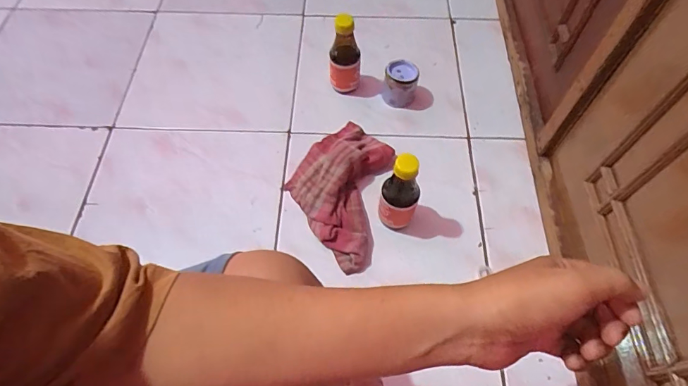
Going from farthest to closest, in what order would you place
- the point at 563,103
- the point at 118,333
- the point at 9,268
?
1. the point at 563,103
2. the point at 118,333
3. the point at 9,268

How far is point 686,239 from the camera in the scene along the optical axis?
619mm

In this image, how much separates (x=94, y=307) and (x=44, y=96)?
2.425 feet

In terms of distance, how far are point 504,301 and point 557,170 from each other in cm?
41.2

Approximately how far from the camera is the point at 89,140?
74.3 centimetres

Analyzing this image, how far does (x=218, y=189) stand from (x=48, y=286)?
40.7 cm

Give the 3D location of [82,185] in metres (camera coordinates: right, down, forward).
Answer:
(-0.446, -0.013, 0.707)

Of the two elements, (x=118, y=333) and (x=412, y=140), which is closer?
(x=118, y=333)

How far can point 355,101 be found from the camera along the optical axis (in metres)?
0.752

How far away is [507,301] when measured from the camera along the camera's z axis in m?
0.266

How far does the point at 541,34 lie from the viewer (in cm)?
68.4

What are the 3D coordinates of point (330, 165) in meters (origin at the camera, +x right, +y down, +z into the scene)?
(-0.019, -0.040, 0.616)

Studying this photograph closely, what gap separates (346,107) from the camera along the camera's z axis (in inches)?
29.71

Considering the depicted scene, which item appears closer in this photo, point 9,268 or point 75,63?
point 9,268

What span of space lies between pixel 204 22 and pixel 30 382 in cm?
83.4

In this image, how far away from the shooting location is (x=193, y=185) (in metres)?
0.655

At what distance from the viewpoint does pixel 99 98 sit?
80.0 cm

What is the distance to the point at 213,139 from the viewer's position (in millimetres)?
716

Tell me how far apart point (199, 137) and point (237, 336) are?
511 millimetres

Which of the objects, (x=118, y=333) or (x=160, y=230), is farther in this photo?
(x=160, y=230)

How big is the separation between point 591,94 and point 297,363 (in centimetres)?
47.8

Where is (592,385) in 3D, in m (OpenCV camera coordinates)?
(0.289, 0.224, 0.482)

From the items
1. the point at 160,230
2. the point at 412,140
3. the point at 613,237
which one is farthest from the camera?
the point at 412,140
